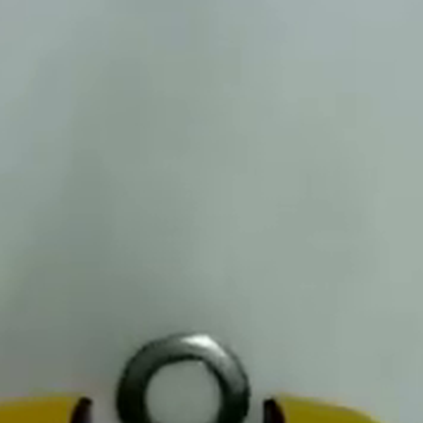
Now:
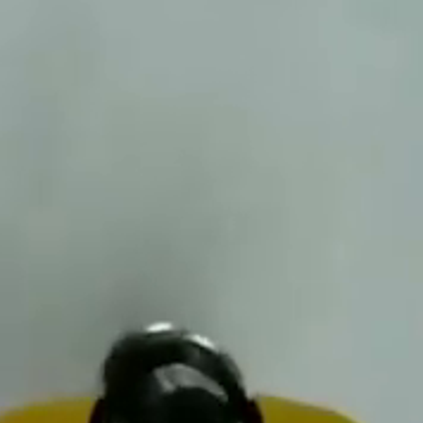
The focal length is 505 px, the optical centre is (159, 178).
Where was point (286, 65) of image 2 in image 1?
out of view
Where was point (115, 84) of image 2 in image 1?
out of view
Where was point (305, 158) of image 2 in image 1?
out of view
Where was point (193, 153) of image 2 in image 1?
out of view
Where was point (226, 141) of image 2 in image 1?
out of view
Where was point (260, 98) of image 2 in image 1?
out of view
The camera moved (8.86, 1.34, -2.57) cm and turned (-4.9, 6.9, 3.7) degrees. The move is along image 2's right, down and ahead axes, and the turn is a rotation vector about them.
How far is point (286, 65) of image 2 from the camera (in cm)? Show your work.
Same point in image 1: out of view, so can't triangulate
Depth ≈ 18.8 cm
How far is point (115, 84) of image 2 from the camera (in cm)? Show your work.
Same point in image 1: out of view, so can't triangulate
Depth ≈ 18.0 cm
